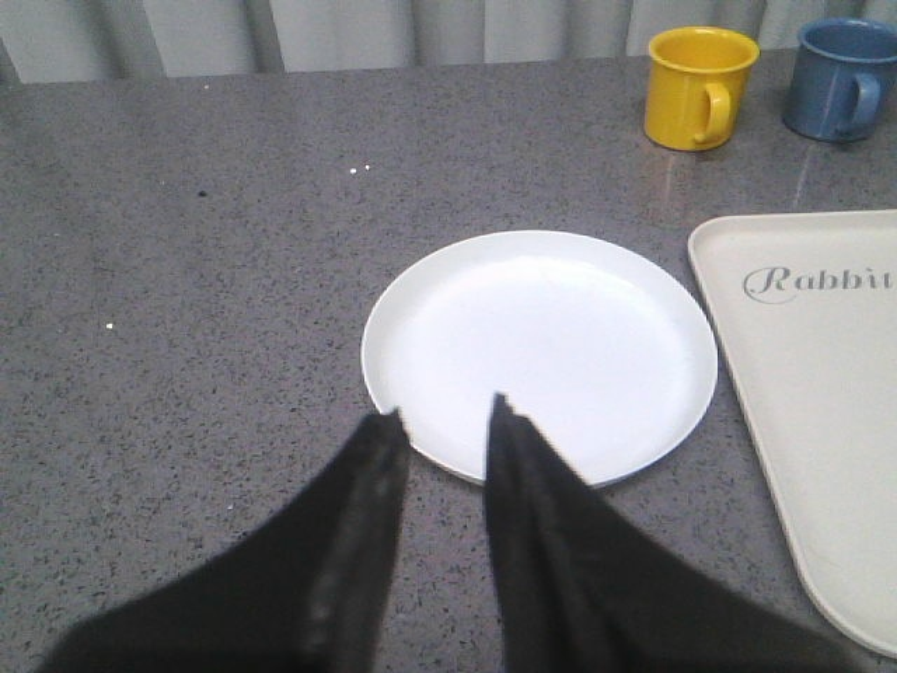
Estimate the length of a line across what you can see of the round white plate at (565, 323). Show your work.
True size: about 18.3 cm
Edge pixels: (361, 353), (716, 361)
Size in the image = sqrt((716 - 361)^2 + (361 - 353)^2) = 355 px
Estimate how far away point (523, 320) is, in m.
0.404
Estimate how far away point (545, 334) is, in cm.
39.4
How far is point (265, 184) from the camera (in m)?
0.530
